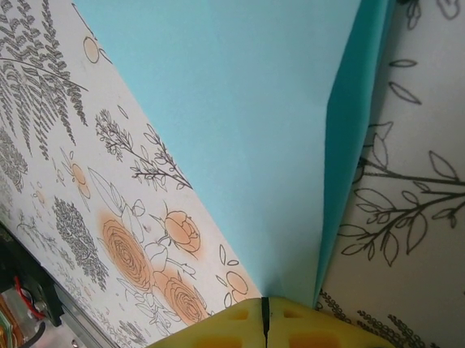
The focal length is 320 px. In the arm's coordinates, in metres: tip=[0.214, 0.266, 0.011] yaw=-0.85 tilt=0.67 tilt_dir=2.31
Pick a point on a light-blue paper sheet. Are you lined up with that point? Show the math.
Light-blue paper sheet: pixel (253, 88)
Going straight down, the gripper lands at: (270, 308)
Offset right in the picture: about -0.001 m
Offset up in the picture: about 0.064 m
Picture right, in the arm's axes = (cos(yaw), sin(yaw)) = (cos(-0.85), sin(-0.85)) = (0.660, -0.751)
Picture up, in the arm's axes = (-sin(yaw), cos(yaw)) = (0.751, 0.660)
Move = offset right * picture right + offset up * picture up = -0.001 * (0.660, -0.751) + 0.064 * (0.751, 0.660) = (0.047, 0.043) m
Target = tip + move = (0.214, 0.266) + (0.047, 0.043) = (0.261, 0.309) m
Distance to move = sqrt(0.047^2 + 0.043^2) = 0.064 m
Lined up (within 0.02 m)? 0.064 >= 0.02, so no
